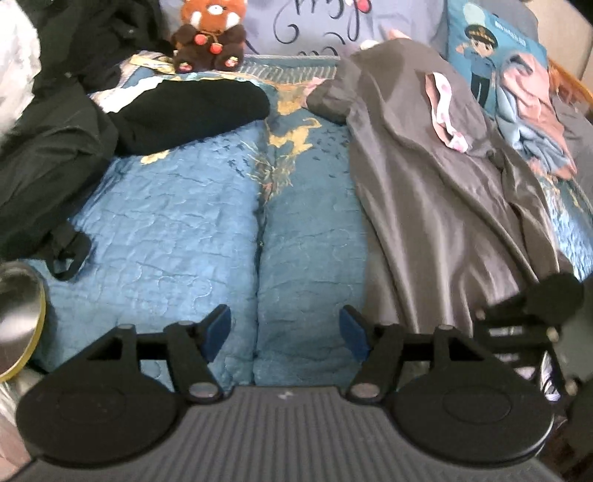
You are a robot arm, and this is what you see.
Query: From the camera, how far is the blue quilted bed @ (178,230), in inches? A rough figure will do. Just the number.
Result: 11
Query: If I'm looking through this camera, how far away is the black garment @ (185,107), in inches? A rough figure will do. Just the number.
Result: 15
Query: Let me know the depth of the grey garment @ (426,192). (in inches) A rough figure will do. Just the number.
Result: 12
Query: Looking at this photo, what's the depth of the pink heart-patterned strip @ (444,111), in inches? A rough figure will do. Just the number.
Result: 15
Query: So which is further, the surface at (238,117) or the plush toy @ (209,33)?
Result: plush toy @ (209,33)
